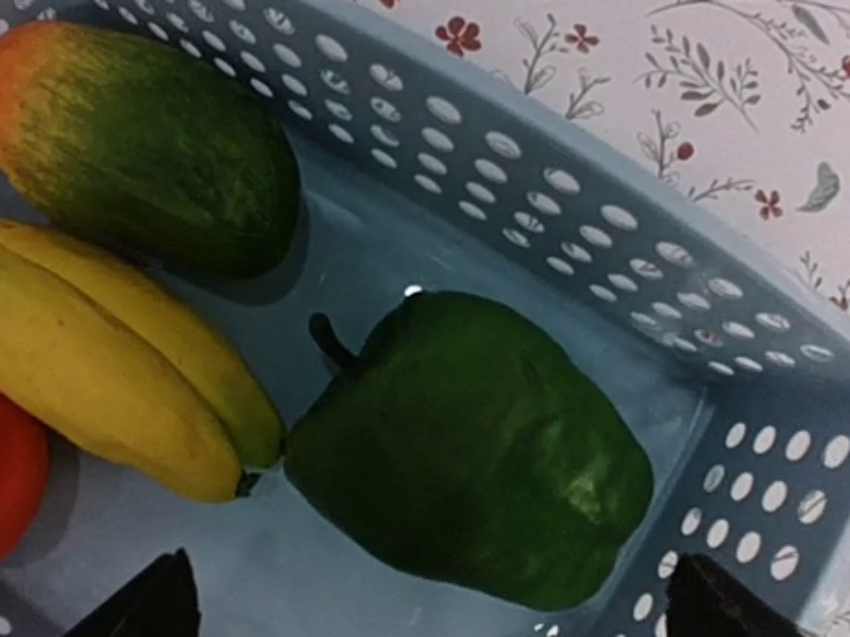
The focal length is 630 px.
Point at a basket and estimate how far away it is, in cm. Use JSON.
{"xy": [763, 404], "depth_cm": 16.2}
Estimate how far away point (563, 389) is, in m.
0.141
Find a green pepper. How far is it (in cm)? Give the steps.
Pixel: (460, 449)
Edge pixels: (433, 578), (510, 309)
Size in the image = sqrt((510 - 433)**2 + (578 - 309)**2) = 280 px
True size ~ 6.2 cm
Depth = focal length * true size / size in the image = 630 * 6.2 / 280 = 13.9 cm
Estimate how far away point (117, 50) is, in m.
0.150
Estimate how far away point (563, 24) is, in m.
0.218
